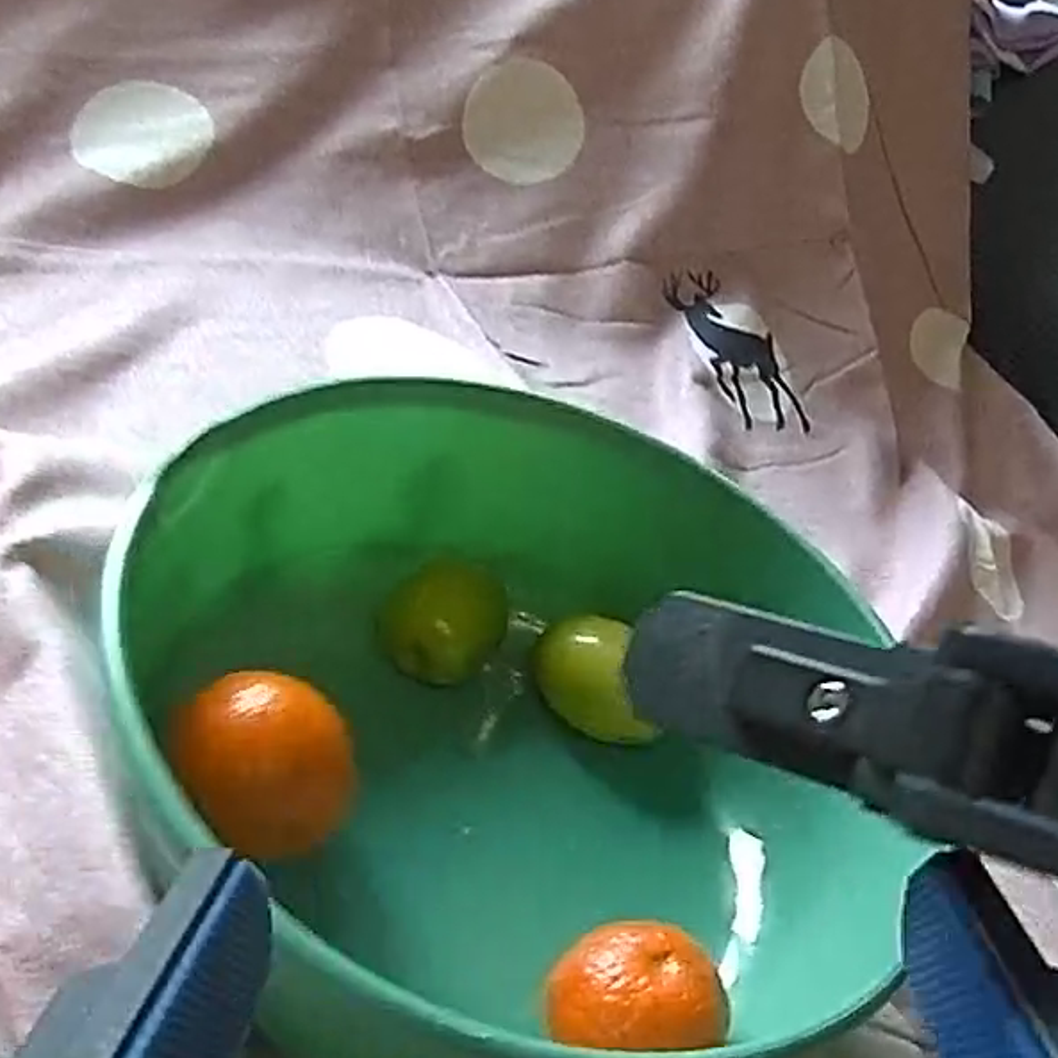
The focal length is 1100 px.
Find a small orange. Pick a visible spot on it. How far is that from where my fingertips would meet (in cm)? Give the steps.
Where the fingertips would meet: pixel (597, 874), depth ≈ 13.1 cm
Small orange: pixel (263, 753), depth ≈ 23.3 cm
Forward = object depth − fingertip depth = 23.3 − 13.1 = 10.2 cm
Right of the fingertips ≈ -7.4 cm
Down from the fingertips ≈ 0.2 cm
Total distance = √(forward² + right² + down²) = √(10.2² + (-7.4)² + 0.2²) = 12.6 cm
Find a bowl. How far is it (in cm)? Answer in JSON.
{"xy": [482, 850], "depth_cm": 29.0}
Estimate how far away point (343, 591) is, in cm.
32.1
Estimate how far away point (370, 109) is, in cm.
51.5
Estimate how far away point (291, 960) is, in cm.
16.9
